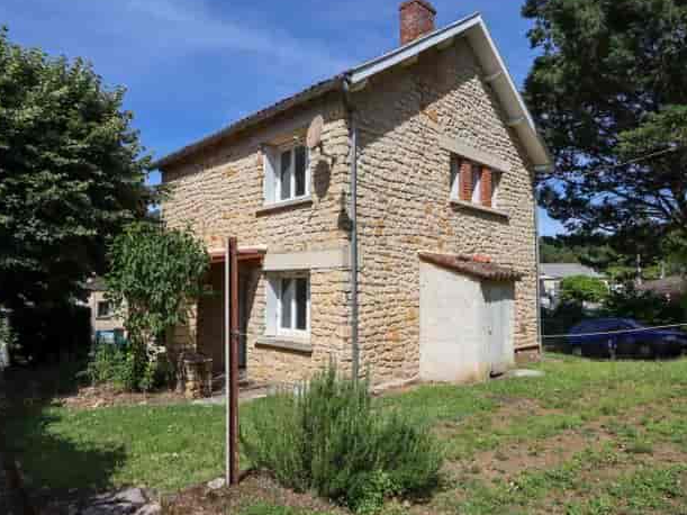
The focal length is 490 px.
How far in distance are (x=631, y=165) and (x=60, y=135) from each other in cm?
2001

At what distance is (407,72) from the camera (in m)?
10.3

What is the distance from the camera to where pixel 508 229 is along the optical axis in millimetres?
13346

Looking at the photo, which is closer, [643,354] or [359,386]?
[359,386]

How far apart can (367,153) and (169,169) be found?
6.81 metres

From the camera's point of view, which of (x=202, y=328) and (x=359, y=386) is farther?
(x=202, y=328)

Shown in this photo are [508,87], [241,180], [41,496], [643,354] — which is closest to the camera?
[41,496]

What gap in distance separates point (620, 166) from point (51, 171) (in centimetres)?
2031

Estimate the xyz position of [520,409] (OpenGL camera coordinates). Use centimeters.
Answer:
(258, -224, -735)

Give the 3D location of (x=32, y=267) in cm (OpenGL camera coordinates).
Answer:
(-589, -18, -900)

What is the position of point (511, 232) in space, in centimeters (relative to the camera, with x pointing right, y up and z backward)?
(450, 68, -1344)

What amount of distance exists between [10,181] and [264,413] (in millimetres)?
6844

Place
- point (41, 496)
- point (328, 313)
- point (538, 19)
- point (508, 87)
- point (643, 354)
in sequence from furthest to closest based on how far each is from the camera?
point (538, 19)
point (643, 354)
point (508, 87)
point (328, 313)
point (41, 496)

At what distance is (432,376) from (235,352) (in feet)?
20.1

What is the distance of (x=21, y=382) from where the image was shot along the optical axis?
1044cm

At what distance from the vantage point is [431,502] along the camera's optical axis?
432 centimetres

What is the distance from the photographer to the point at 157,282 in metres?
8.88

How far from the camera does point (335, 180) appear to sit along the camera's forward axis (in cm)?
883

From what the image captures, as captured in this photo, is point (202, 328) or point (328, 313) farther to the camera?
point (202, 328)

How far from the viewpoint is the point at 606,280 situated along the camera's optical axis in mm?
37907

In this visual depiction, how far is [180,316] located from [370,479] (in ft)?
19.5

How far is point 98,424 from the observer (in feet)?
22.9

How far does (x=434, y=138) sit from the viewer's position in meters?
10.9
